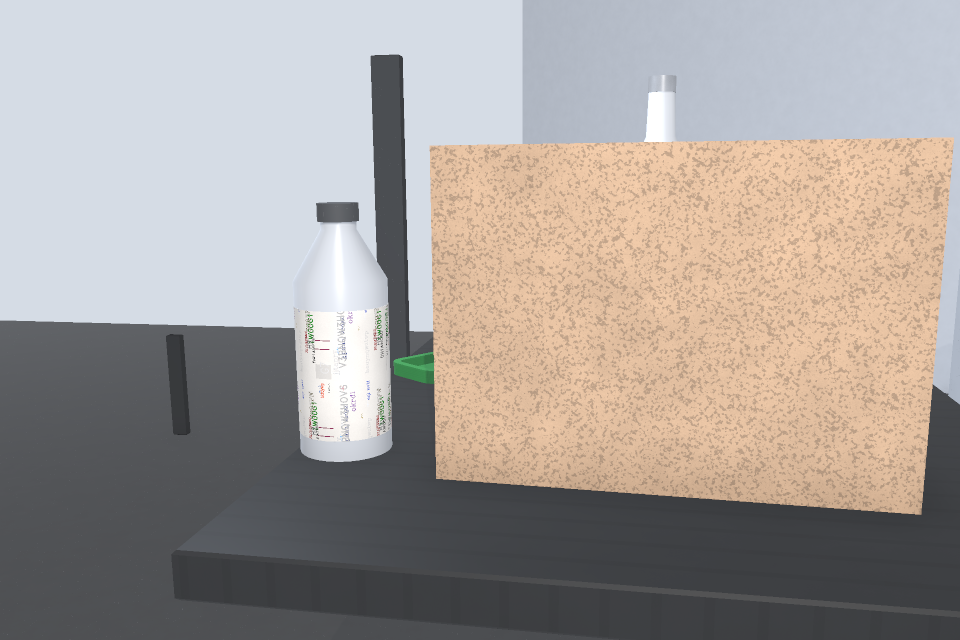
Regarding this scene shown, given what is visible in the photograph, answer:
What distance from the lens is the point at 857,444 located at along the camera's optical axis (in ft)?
1.667

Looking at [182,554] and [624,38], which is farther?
[624,38]

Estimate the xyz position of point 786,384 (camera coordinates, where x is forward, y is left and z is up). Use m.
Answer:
(0.511, -0.184, -0.039)

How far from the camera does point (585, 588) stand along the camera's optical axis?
16.83 inches

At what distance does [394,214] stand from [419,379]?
3.374 m

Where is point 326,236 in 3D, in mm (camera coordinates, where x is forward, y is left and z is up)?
(599, 108, 59)

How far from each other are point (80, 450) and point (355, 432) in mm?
3030

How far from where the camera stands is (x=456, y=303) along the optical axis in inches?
21.58

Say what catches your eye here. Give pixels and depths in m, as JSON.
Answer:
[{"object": "bottle", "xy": [342, 343], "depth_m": 0.593}]

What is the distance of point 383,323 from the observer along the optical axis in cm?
61.2

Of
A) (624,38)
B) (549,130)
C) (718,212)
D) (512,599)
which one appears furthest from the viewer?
(549,130)

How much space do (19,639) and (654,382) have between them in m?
1.950

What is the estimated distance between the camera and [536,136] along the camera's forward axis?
6.150 m

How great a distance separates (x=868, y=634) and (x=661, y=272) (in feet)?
0.732

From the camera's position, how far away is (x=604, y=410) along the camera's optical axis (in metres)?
0.539

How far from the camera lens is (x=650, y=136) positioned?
0.927 metres

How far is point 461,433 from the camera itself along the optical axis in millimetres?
563

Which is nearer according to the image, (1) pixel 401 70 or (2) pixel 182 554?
(2) pixel 182 554
